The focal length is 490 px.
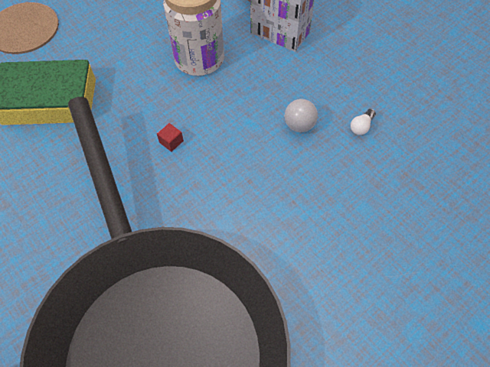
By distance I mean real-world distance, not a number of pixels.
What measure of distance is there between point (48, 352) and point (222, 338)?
0.534 feet

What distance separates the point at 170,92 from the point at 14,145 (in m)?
0.20

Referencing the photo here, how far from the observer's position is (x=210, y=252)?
50.2 centimetres

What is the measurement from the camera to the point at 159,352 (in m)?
0.48

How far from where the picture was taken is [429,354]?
479 mm

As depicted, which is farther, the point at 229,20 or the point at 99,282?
the point at 229,20

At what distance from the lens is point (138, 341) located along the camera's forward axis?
484 mm

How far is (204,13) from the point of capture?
0.57 metres

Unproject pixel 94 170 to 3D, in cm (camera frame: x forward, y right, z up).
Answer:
(51.8, -15.7, 1.4)

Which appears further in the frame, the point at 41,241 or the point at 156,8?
the point at 156,8

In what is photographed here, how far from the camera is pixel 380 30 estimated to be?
693 millimetres

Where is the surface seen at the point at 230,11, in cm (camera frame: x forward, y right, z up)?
(71.5, -2.2, 24.8)

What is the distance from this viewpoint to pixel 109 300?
1.654 feet

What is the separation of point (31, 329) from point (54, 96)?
28.0 centimetres

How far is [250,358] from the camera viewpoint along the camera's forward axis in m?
0.47

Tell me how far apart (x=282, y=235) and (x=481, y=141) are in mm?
274

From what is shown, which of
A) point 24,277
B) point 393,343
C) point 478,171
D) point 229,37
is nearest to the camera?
point 393,343

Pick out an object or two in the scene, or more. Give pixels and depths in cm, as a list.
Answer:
- ball (301, 115): 57.7 cm
- coaster (27, 27): 69.8 cm
